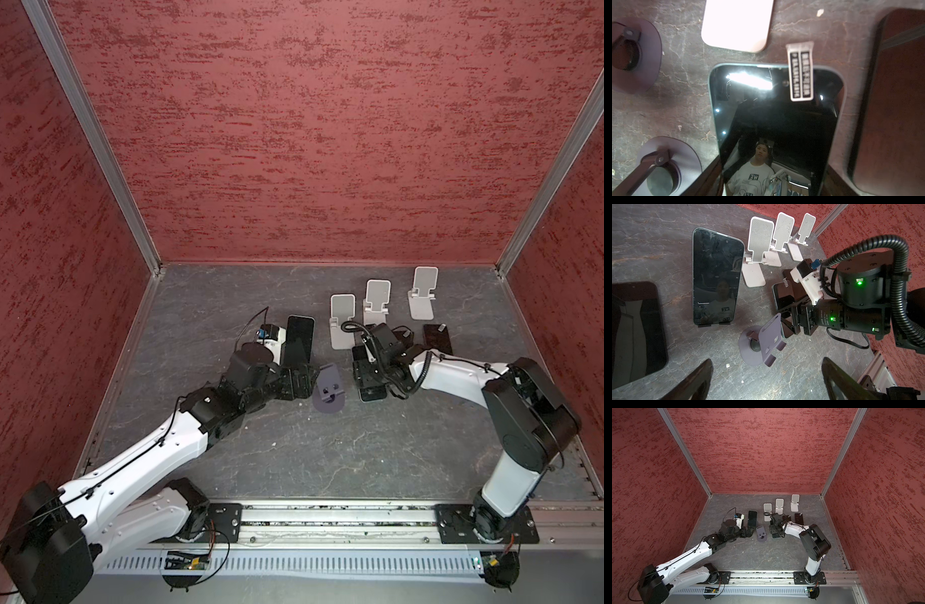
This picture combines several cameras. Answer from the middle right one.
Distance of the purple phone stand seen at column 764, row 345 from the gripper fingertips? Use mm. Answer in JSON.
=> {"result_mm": 100}
